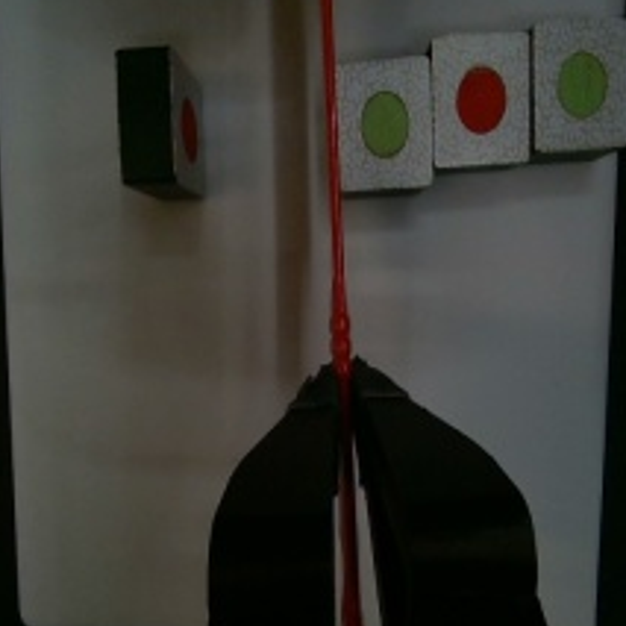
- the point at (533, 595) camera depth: 7.0 centimeters
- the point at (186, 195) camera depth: 20.0 centimeters
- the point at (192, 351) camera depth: 21.7 centimeters
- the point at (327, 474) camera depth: 8.3 centimeters
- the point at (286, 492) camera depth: 7.9 centimeters
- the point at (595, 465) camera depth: 20.6 centimeters
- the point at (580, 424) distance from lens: 20.5 centimeters
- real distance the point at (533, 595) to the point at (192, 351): 17.5 centimeters
